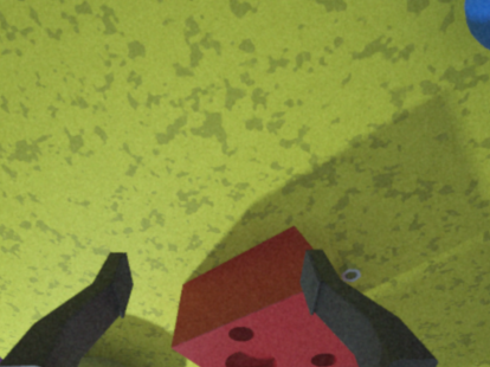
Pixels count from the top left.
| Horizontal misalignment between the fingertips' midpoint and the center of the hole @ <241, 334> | 7.2 cm |
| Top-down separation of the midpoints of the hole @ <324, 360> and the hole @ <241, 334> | 6.2 cm |
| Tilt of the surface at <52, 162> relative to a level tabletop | 0 deg |
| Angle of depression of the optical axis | 59 deg |
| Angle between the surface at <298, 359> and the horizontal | 0 deg |
